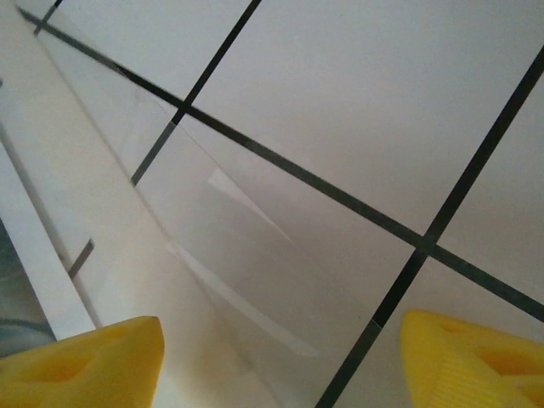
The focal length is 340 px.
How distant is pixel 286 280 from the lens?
4.16 inches

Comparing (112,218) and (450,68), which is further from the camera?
(112,218)

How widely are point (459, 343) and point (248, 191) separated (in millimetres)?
74

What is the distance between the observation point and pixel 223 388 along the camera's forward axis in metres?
0.103

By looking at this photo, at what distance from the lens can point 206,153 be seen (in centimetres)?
12.3

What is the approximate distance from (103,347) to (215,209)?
2.23 inches

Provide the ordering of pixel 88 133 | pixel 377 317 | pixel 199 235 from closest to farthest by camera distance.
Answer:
pixel 377 317
pixel 199 235
pixel 88 133

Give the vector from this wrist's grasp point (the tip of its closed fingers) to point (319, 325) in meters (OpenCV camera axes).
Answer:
(0.012, 0.001, 0.007)

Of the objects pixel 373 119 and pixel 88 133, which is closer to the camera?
pixel 373 119

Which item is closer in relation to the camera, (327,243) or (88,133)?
(327,243)

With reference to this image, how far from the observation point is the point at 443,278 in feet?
0.309

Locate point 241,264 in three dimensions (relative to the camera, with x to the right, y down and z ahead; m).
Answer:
(-0.010, 0.019, 0.110)

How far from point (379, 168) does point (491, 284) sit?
0.045m

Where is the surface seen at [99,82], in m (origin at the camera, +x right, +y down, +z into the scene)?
(-0.075, -0.054, 0.145)

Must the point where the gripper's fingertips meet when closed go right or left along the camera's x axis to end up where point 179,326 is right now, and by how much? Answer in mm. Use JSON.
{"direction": "left", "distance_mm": 33}

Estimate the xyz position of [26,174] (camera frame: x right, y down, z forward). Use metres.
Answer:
(-0.106, -0.014, 0.144)

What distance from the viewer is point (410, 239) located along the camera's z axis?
9.9 cm

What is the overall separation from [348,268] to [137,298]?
0.242ft

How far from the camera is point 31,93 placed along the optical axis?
15.4 centimetres

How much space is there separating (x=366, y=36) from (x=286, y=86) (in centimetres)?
3.3

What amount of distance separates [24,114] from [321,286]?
0.503 feet

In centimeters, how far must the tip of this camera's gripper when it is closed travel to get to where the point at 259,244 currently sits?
2.9

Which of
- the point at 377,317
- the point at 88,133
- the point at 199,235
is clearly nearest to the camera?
the point at 377,317

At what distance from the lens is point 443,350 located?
7.0 cm

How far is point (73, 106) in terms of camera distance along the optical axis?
145 millimetres

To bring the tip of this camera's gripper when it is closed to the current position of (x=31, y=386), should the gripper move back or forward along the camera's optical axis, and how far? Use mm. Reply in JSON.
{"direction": "back", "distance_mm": 34}

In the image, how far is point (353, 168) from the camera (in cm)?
10.8
